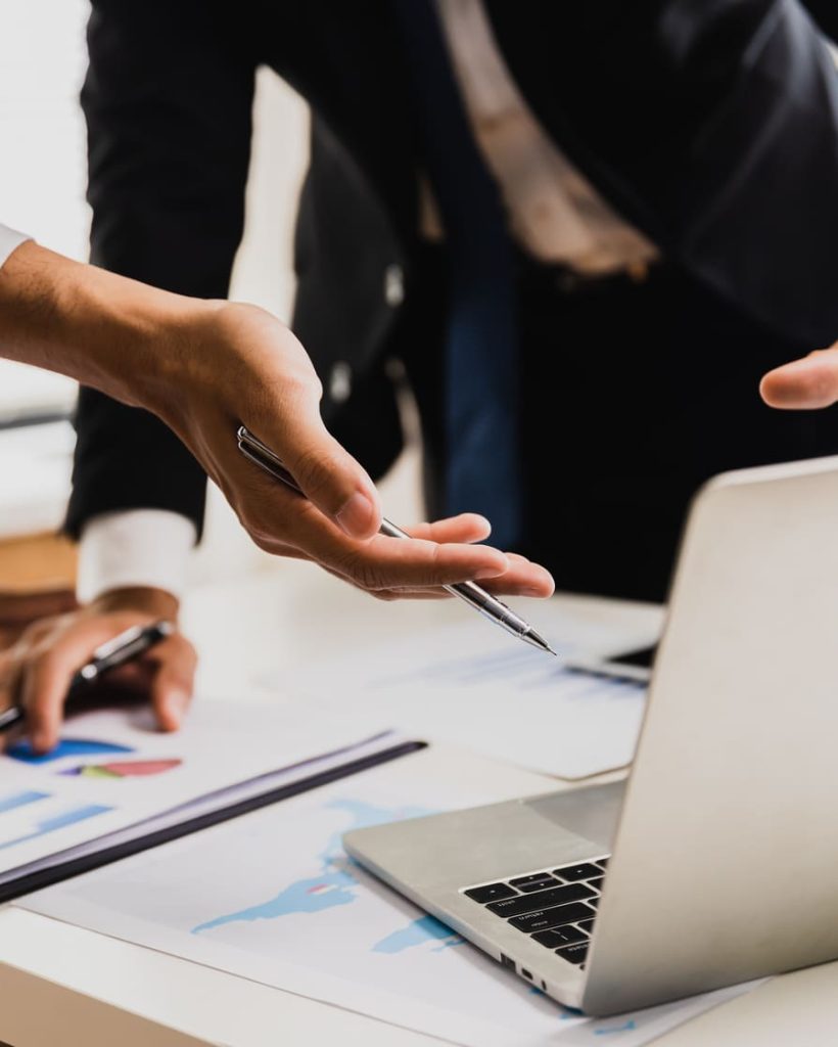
The camera depth at the laptop keyboard at (549, 906) is 772 mm.
Of the white dress shirt cuff at (135, 552) and the silver pen at (397, 532), the more remote from the camera is the white dress shirt cuff.
The longest side of the silver pen at (397, 532) is approximately 158 mm.
